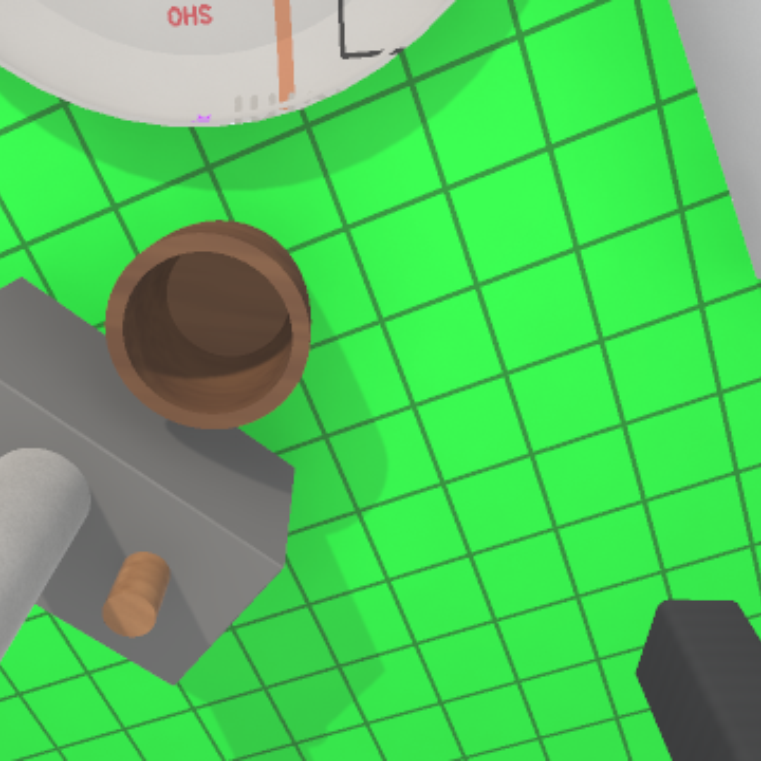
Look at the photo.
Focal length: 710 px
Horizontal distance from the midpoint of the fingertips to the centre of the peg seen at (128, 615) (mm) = 52
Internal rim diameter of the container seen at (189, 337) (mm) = 38
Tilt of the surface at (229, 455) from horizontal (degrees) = 90
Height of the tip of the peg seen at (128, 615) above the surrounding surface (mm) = 15
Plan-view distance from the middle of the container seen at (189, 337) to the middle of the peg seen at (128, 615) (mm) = 56
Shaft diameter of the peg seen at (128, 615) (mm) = 12
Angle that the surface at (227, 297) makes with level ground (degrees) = 0
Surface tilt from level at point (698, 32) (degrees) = 90
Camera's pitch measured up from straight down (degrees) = 22
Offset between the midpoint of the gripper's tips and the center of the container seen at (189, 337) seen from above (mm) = 23
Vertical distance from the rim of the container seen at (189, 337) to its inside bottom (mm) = 33
